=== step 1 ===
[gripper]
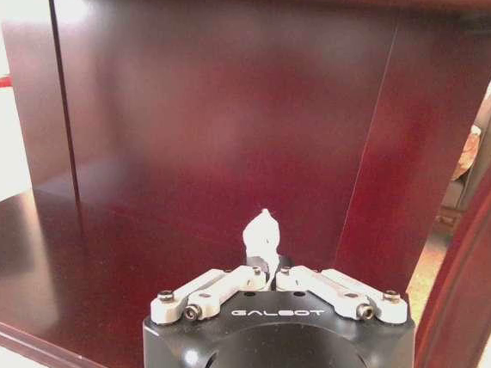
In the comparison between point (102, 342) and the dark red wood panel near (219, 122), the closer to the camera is point (102, 342).
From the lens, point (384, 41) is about 61 cm away.
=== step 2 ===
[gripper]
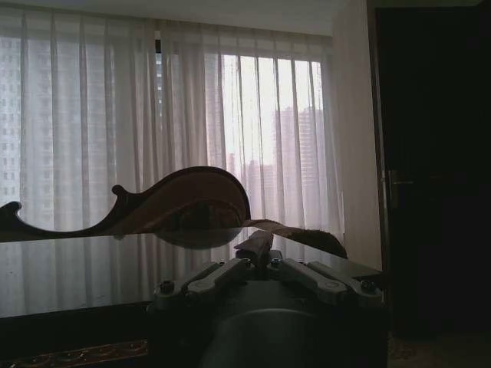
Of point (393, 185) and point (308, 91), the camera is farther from point (308, 91).
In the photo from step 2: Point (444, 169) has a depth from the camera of 178 cm.
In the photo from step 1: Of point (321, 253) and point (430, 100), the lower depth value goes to point (430, 100).
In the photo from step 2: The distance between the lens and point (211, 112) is 257 cm.
